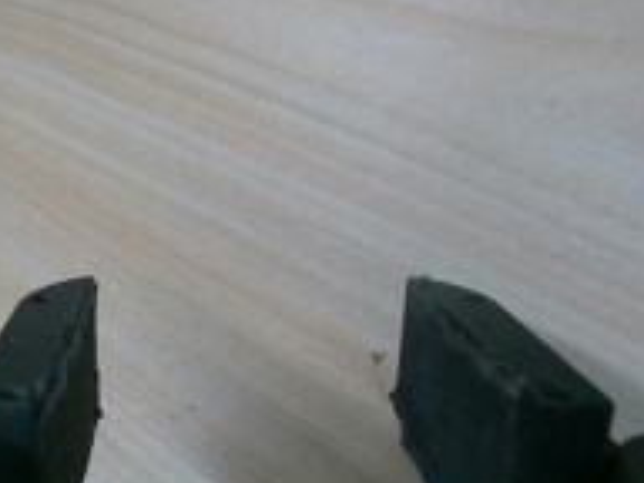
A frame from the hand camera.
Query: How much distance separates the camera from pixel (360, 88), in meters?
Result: 0.15 m
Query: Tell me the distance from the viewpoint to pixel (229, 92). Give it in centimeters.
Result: 16 cm
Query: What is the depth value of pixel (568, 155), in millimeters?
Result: 133 mm
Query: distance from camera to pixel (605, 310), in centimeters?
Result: 12 cm
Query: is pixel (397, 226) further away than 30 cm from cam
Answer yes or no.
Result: No
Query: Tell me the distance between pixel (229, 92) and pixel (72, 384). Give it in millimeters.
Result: 95 mm
